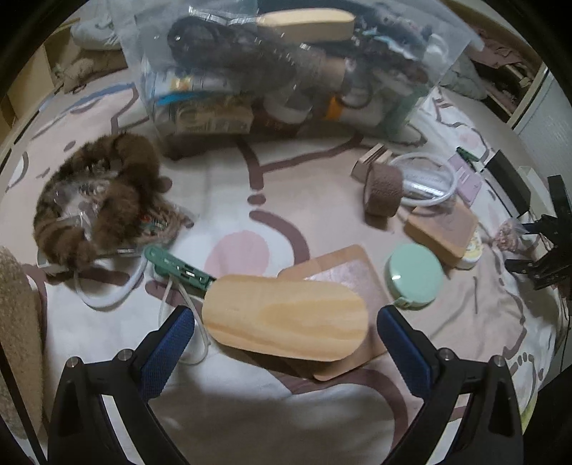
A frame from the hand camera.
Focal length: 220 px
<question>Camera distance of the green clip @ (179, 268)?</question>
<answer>About 0.120 metres from the camera.</answer>
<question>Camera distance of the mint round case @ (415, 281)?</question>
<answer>About 0.137 metres from the camera.</answer>
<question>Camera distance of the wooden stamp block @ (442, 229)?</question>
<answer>About 0.154 metres from the camera.</answer>
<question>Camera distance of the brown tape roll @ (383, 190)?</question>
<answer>About 0.147 metres from the camera.</answer>
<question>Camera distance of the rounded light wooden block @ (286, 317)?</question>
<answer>About 0.101 metres from the camera.</answer>
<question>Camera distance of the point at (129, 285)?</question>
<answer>About 0.123 metres from the camera.</answer>
